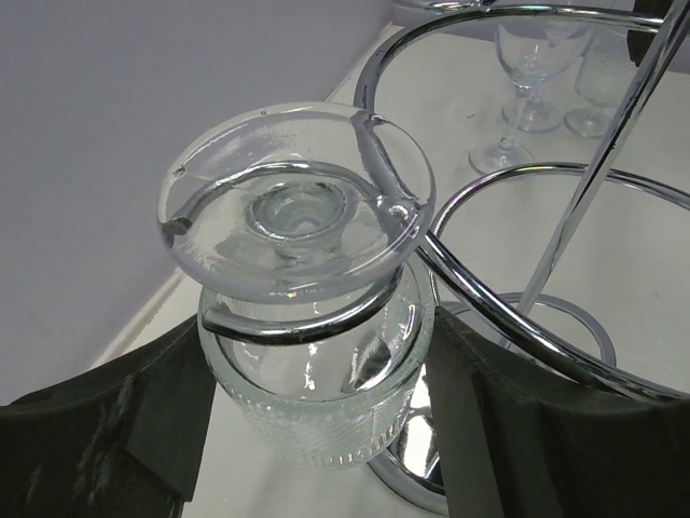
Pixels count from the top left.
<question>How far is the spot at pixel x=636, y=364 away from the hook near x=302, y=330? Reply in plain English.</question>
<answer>Approximately 12.5 inches.</answer>
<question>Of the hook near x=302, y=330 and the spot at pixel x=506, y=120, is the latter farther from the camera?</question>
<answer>Yes</answer>
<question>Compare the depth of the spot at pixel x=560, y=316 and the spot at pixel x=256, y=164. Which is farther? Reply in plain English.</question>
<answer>The spot at pixel x=560, y=316 is deeper.</answer>
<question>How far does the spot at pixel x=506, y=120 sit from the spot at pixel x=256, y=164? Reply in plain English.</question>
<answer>Around 18.9 inches, point to point.</answer>
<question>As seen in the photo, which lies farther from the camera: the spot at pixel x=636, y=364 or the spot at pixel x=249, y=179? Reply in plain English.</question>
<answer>the spot at pixel x=636, y=364</answer>
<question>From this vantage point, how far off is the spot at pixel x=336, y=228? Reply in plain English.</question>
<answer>Maybe 3.8 inches.</answer>
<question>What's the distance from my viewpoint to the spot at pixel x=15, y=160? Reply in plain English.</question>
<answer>I'd say 9.0 inches.</answer>
